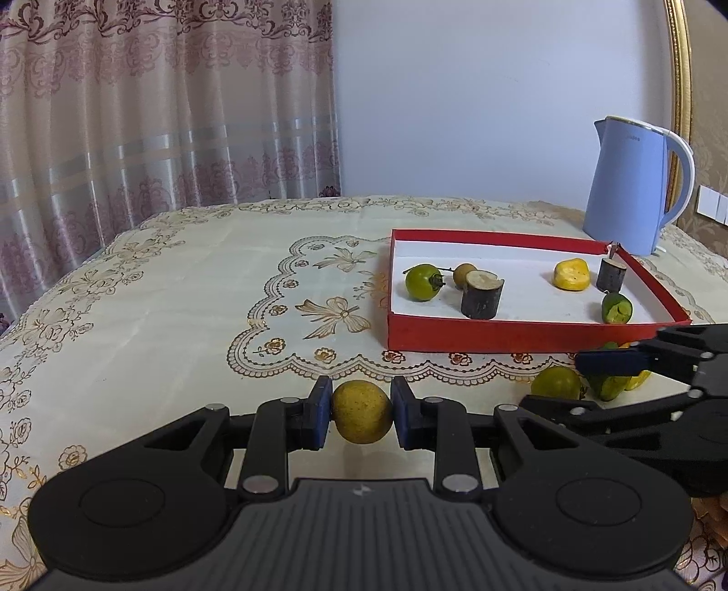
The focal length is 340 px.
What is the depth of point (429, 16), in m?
0.89
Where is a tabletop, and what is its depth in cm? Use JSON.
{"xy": [181, 296], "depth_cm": 34.3}
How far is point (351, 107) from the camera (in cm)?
119.3
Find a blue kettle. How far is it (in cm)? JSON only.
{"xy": [634, 186], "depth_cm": 40.0}
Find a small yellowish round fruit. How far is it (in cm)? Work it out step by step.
Location: (361, 413)
Endpoints: (362, 379), (362, 444)
Apparent size = 444 - 379 = 65 px
Actual size ≈ 2.5 cm
Depth = focal length * actual size / apparent size = 340 * 2.5 / 65 = 13.1 cm
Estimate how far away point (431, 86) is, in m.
1.04
